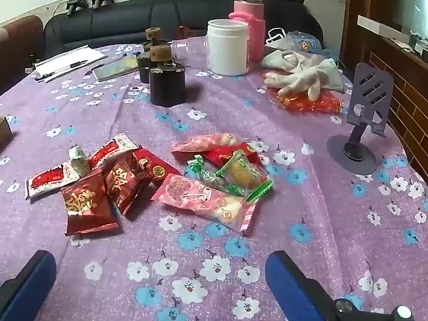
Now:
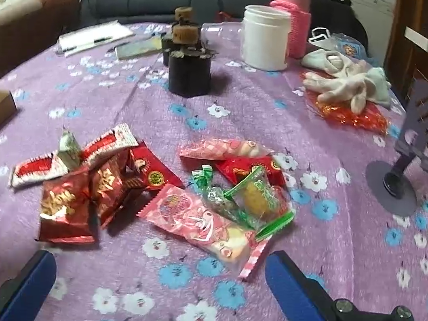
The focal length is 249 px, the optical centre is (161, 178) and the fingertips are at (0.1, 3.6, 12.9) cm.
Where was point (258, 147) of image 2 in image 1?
[235, 137]
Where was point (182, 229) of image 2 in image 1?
[189, 203]
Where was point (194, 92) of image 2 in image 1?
[174, 102]
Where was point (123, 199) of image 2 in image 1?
[137, 189]
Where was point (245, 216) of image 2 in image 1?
[235, 188]
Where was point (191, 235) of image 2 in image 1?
[197, 207]
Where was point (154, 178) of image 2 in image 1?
[157, 171]
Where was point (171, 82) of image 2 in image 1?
[153, 95]
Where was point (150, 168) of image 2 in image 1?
[153, 164]
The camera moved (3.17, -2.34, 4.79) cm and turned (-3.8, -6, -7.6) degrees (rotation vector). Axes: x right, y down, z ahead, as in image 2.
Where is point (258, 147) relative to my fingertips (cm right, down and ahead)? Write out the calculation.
Same point in image 1: (235, 137)
Lens distortion: small
With the camera's turn undone = (235, 137) rotated by (3.8, 6, 7.6) degrees = (272, 130)
Parallax in y = 130 − 147 = -17 px
Pixels from centre = 130 − 178 = -48 px
Depth = (focal length × move down − pixels from centre × move ahead) / parallax = (249 × (-2.34) − (-48) × 4.79) / (-17) = (-582.66 − (-229.92)) / (-17) = -352.74 / (-17) = 20.7 cm
Right of the camera ≈ 8.6 cm
Down from the camera ≈ -2.8 cm
Offset = (right, down, depth) − fingertips = (8.6, -2.8, 20.7) − (0.1, 3.6, 12.9) = (8.5, -6.4, 7.8) cm
Between the fingers? no
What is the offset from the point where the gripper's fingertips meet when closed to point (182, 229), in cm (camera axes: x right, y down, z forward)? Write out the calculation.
Same point in image 1: (189, 203)
Lens distortion: small
With the camera's turn undone = (189, 203) rotated by (3.8, 6, 7.6) degrees = (213, 192)
Parallax in y = 192 − 229 = -37 px
Pixels from centre = 192 − 178 = 14 px
Depth = (focal length × move down − pixels from centre × move ahead) / parallax = (249 × (-2.34) − 14 × 4.79) / (-37) = (-582.66 − 67.06) / (-37) = -649.72 / (-37) = 17.6 cm
Right of the camera = (x − centre x) × depth / focal length = (182 − 161) × 17.6 / 249 = 1.5 cm
Down from the camera = (y − centre y) × depth / focal length = (229 − 178) × 17.6 / 249 = 3.6 cm
Offset = (right, down, depth) − fingertips = (1.5, 3.6, 17.6) − (0.1, 3.6, 12.9) = (1.4, 0.0, 4.7) cm
Between the fingers? no
